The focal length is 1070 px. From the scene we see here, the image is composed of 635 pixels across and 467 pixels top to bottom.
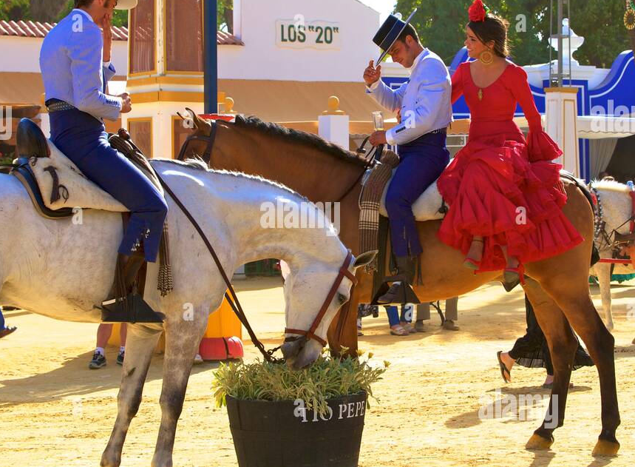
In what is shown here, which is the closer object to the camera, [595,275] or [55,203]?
[55,203]

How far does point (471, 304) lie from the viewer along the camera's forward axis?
776 inches

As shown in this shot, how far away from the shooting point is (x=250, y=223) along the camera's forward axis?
6.68 m

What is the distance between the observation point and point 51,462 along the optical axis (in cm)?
781

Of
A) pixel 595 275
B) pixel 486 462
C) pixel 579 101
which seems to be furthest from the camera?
pixel 579 101

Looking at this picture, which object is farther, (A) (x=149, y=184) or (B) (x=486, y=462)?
(B) (x=486, y=462)

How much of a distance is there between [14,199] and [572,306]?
13.8ft

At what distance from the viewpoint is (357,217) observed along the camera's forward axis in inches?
312

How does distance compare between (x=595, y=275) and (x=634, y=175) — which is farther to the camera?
(x=634, y=175)

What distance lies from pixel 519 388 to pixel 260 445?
4.81 m

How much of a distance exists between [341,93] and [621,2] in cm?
1567

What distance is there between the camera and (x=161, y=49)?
13.5 m

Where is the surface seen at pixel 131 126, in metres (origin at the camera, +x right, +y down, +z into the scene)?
(-2.40, -1.38, 13.82)

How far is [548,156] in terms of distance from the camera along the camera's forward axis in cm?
806

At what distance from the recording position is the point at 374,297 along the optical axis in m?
7.85

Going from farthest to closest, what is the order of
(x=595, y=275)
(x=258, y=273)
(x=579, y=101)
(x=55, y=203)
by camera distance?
(x=579, y=101), (x=258, y=273), (x=595, y=275), (x=55, y=203)

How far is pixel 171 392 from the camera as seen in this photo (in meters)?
6.47

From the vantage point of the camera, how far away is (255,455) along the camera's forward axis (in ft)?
21.9

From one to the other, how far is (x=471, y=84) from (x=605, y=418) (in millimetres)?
2630

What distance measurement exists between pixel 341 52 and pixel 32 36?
9.64 metres

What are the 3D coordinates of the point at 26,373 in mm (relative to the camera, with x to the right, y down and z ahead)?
(-3486, 1676, 12795)

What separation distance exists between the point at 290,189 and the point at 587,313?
256 cm

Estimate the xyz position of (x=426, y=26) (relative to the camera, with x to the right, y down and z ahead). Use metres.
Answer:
(4.74, -8.97, 46.73)
